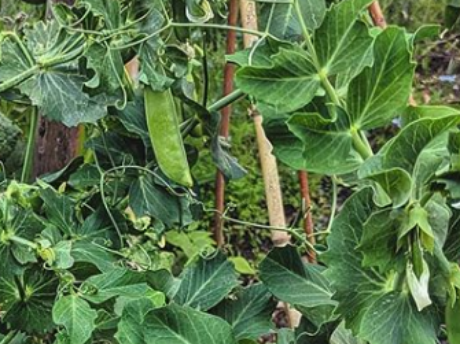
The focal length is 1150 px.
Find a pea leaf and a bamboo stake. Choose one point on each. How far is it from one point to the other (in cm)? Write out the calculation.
Pea leaf: pixel (382, 82), depth ≈ 52.4 cm
Bamboo stake: pixel (262, 137), depth ≈ 88.5 cm
Gap in the image plane ≈ 3.6 cm
Depth gap = 88.5 − 52.4 = 36.1 cm
Straight-line distance = √(gap in the image plane² + depth gap²) = √(3.6² + 36.1²) = 36.3 cm
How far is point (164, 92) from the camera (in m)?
0.62
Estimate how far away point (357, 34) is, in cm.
53.8
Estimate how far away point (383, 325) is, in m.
0.52
